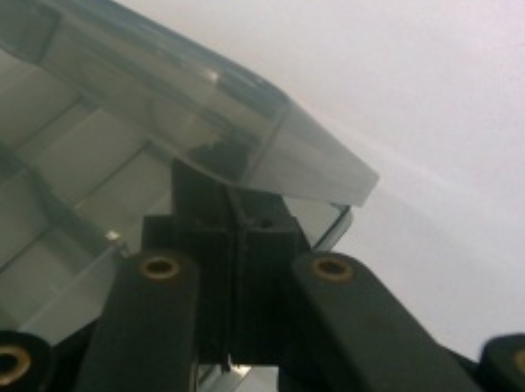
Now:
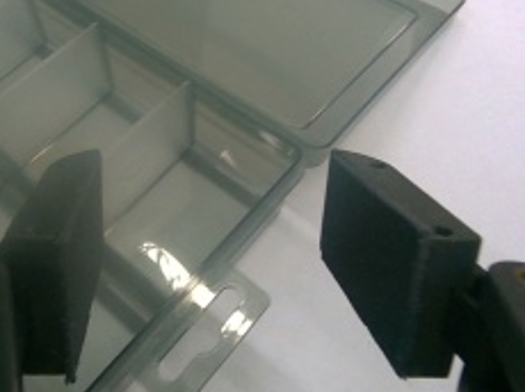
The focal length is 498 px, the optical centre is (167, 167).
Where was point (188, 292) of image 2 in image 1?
hidden
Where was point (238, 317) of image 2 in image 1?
hidden
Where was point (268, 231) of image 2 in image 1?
hidden
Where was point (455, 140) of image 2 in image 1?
[485, 191]
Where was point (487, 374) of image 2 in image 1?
on the gripper
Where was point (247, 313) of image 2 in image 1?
hidden
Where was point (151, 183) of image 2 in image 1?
hidden
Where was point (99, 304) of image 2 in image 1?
hidden
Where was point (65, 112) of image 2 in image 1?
[110, 159]
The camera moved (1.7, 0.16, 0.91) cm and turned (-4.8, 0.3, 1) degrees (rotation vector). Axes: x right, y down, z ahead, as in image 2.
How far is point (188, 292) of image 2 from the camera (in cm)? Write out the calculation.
Same point in image 1: hidden, so can't triangulate
Depth ≈ 13.9 cm
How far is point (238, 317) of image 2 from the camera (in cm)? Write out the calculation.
Same point in image 1: hidden, so can't triangulate
Depth ≈ 17.5 cm
